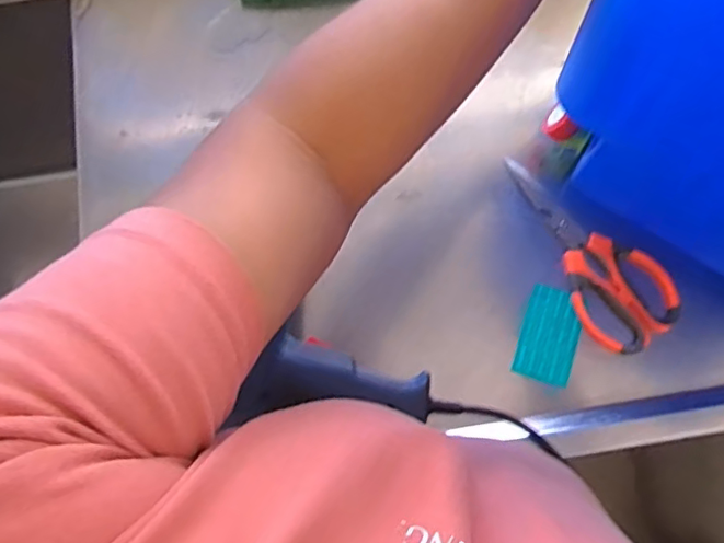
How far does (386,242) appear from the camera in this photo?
79.1 cm

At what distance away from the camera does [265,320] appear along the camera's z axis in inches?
10.86

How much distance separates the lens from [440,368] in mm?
882

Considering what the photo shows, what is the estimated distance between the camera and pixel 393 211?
2.538 ft

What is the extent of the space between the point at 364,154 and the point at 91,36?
449 mm

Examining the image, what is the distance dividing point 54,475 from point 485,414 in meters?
0.394

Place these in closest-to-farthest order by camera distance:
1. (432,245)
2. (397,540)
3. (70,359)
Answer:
(70,359)
(397,540)
(432,245)

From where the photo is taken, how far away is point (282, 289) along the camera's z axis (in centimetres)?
28.3

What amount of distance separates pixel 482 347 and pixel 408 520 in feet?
2.129

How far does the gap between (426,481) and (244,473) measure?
7.8cm

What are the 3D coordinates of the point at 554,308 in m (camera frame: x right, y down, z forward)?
(0.168, 0.032, 0.555)

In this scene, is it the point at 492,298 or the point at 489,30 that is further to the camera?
the point at 492,298

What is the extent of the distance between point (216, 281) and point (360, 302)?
564 mm

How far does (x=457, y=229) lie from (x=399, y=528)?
616mm

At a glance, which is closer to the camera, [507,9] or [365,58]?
[365,58]

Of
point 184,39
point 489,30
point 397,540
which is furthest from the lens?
point 184,39

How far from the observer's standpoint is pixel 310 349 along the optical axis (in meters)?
0.513

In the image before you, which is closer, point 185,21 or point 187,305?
point 187,305

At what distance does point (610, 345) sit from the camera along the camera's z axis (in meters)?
0.539

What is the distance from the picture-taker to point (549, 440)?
0.519 meters

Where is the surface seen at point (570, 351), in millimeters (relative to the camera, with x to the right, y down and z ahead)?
(178, 69, 544)

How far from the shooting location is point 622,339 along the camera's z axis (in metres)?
0.544

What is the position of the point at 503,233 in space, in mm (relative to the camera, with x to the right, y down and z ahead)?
(186, -50, 841)
